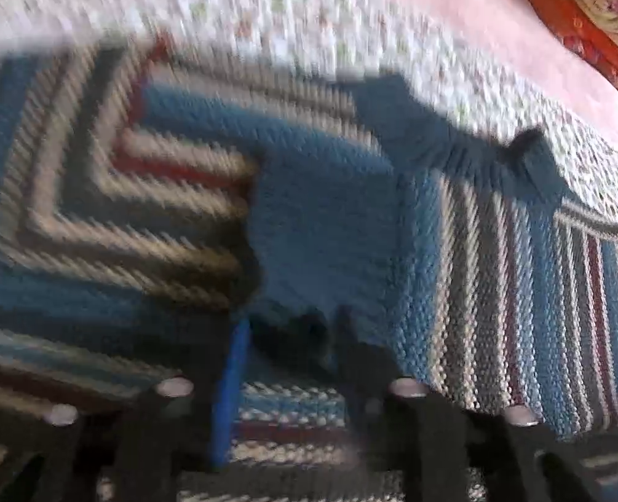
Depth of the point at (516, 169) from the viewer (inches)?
9.7
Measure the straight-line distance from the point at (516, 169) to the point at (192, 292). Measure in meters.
0.239
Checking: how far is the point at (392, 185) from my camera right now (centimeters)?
19.6
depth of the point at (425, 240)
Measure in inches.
7.6
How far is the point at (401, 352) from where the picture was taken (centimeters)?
16.7
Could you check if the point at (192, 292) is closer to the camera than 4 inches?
No
